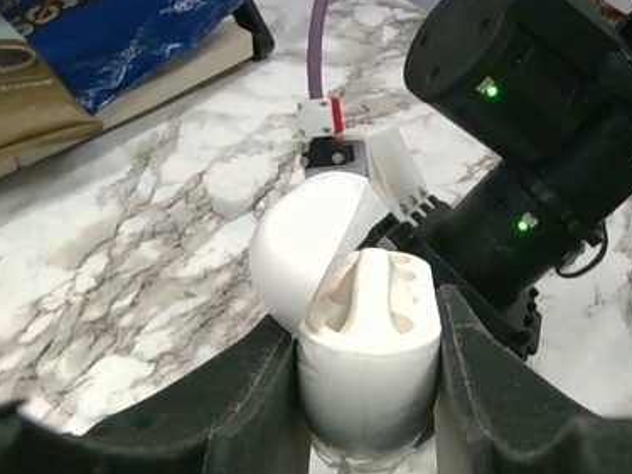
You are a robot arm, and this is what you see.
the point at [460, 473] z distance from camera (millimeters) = 74
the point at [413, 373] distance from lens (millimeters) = 101
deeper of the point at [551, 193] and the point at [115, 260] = point at [115, 260]
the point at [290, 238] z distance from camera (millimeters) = 109
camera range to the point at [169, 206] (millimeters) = 487
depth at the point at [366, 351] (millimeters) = 99
